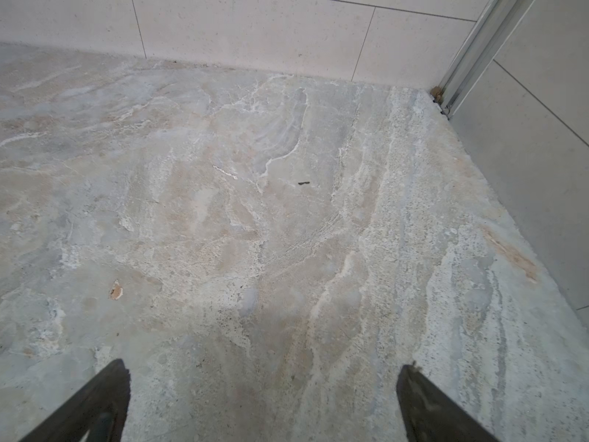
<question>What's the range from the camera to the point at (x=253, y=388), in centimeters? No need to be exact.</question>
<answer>~13 centimeters</answer>
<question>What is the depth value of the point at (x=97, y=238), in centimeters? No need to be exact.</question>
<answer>~17 centimeters</answer>
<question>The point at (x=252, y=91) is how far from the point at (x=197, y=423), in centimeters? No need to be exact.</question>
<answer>~32 centimeters</answer>
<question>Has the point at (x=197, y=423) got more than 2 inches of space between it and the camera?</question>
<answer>Yes</answer>
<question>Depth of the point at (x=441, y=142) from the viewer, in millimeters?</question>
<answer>~318 millimeters</answer>
